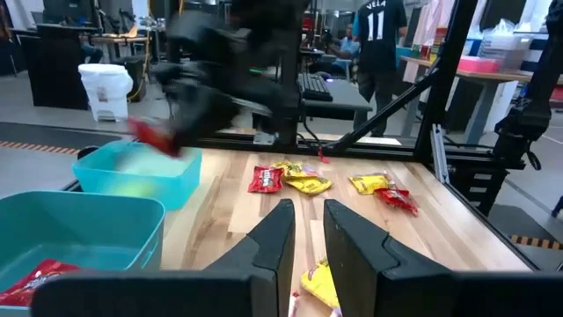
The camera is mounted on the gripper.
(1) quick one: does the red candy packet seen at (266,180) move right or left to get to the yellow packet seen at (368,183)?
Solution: right
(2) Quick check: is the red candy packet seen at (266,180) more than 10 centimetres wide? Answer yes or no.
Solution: no
